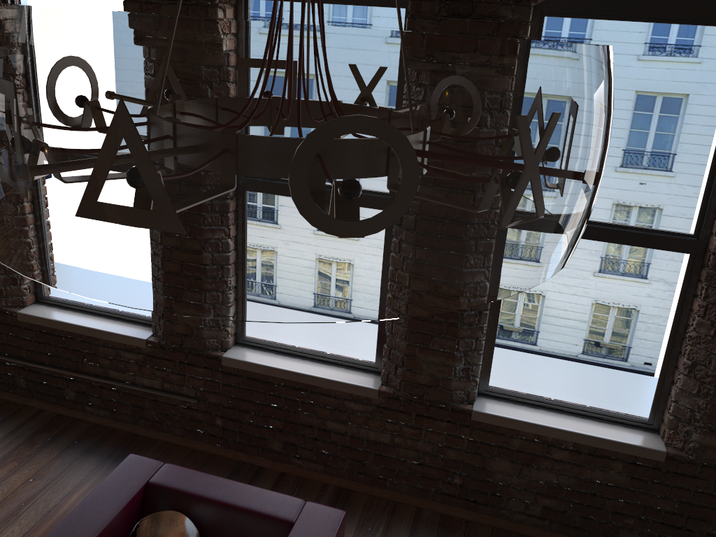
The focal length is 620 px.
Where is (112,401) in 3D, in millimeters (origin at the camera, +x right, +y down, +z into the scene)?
(-1586, 1042, 4007)

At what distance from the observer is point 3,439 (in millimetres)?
3853

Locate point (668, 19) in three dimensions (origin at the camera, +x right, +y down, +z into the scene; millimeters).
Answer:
(1338, -949, 2674)

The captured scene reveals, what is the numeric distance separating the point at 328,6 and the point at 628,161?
1625mm

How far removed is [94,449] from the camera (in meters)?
3.82

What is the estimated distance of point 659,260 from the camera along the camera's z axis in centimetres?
296

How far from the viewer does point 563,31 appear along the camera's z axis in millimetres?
2811

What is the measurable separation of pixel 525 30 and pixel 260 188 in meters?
2.46

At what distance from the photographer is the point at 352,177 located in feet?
1.55

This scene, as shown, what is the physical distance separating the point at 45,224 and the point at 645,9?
2791 millimetres

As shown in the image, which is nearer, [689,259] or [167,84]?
[167,84]

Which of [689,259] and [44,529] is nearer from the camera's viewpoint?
[689,259]

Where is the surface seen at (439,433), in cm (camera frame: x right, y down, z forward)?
(45, 106, 338)

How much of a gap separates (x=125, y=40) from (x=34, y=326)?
4.09 m

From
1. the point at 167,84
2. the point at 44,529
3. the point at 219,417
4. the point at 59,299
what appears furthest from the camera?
the point at 59,299

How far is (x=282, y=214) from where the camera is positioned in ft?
1.55

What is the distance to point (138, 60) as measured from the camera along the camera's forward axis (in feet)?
1.49

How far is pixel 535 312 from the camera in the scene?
3.21 meters

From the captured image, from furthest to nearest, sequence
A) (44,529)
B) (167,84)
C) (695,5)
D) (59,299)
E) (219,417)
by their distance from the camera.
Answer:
(59,299) → (219,417) → (44,529) → (695,5) → (167,84)

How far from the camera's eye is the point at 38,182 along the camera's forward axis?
19.8 inches

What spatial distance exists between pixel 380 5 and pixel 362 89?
2733 millimetres

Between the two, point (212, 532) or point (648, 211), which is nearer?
point (212, 532)

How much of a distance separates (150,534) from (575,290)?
7.29 feet
